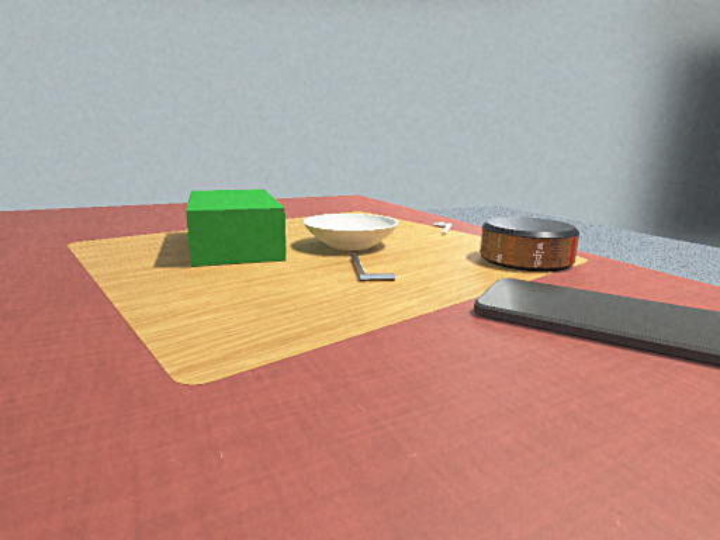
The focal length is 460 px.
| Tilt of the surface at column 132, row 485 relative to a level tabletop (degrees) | 0 |
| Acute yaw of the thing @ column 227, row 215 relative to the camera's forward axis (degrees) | 18 |
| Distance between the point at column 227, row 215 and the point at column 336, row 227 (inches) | 5.9 |
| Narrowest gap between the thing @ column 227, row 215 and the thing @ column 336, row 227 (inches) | 1.0 |
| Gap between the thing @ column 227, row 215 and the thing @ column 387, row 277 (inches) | 2.3 |
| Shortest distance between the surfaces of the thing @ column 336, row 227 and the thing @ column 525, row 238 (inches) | 3.3 |
